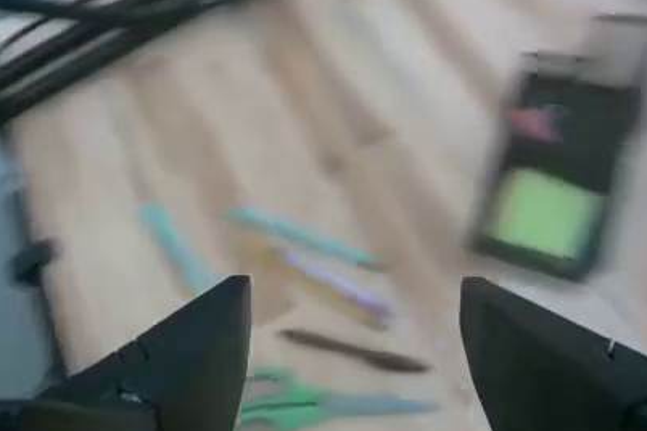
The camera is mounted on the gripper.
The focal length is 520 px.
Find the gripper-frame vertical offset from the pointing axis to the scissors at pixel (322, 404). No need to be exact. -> It's 27 cm down.
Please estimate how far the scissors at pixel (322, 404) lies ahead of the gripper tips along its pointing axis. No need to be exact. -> Estimated 27 cm.
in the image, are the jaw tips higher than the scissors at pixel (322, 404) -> Yes.
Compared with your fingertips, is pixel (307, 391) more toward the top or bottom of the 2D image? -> Pixel (307, 391) is closer to the bottom edge than the fingertips.
